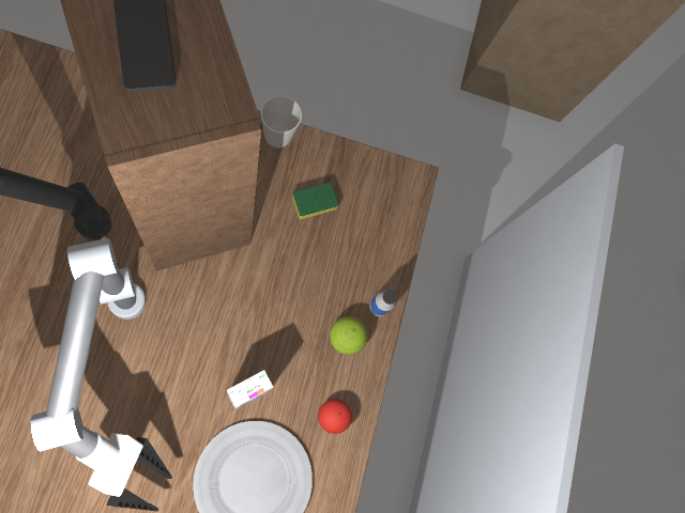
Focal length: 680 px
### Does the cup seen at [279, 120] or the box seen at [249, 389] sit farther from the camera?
the cup

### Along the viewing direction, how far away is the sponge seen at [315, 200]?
about 5.2 feet

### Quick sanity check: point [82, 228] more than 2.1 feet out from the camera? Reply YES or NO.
YES

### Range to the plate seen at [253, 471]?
about 4.7 feet

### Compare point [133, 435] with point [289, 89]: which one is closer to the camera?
point [133, 435]

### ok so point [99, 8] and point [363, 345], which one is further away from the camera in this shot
point [363, 345]

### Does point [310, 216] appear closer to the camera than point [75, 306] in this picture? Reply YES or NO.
NO

